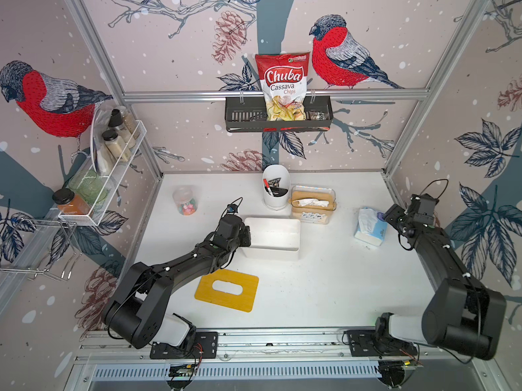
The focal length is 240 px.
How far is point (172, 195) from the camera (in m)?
1.026
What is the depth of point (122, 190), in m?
0.995
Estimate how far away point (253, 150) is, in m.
1.204
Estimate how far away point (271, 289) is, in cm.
86.5
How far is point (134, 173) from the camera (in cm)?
109.3
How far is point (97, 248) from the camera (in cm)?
83.7
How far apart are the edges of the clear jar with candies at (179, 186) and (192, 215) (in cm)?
14.0
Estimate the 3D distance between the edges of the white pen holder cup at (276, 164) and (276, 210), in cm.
20.4
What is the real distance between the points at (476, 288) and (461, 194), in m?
0.517
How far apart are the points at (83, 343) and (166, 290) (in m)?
0.584
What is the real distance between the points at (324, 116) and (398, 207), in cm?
41.5
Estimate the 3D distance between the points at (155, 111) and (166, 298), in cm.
82.9
